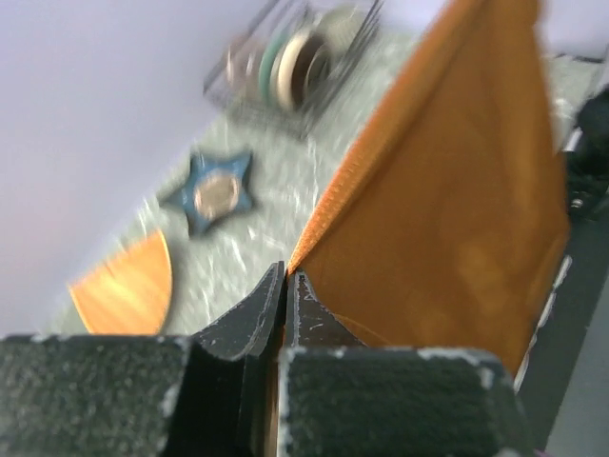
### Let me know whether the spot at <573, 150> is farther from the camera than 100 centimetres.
No.

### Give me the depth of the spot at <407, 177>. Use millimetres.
Approximately 204 millimetres.

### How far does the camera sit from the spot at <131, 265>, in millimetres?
Approximately 729 millimetres.

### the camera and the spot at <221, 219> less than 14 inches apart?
No.

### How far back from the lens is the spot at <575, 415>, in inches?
Approximately 18.2 inches.

